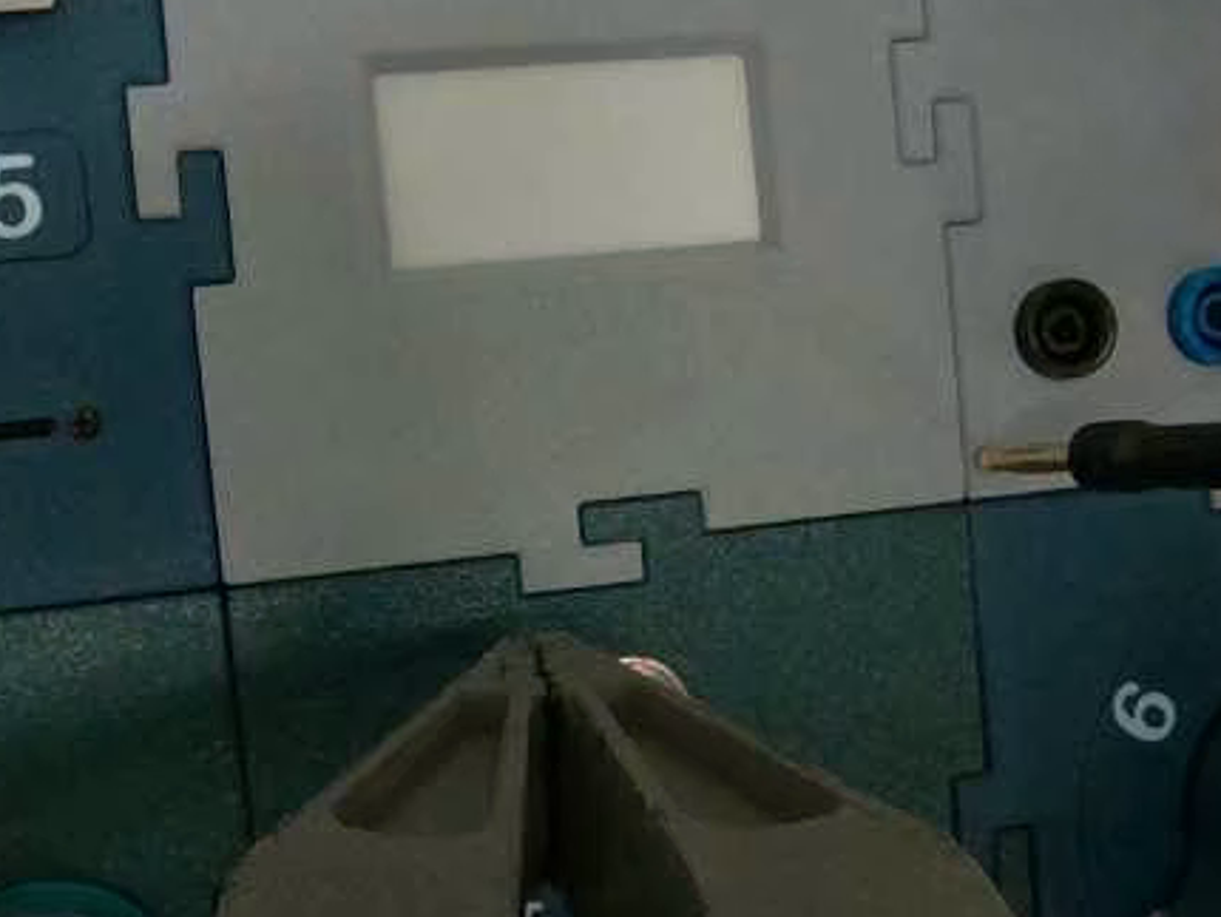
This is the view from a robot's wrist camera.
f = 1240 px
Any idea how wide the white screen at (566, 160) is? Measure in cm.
Around 2.5 cm across.

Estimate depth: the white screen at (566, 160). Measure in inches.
Its depth is about 6.2 in.

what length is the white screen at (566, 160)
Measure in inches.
It comes to about 1.9 in.

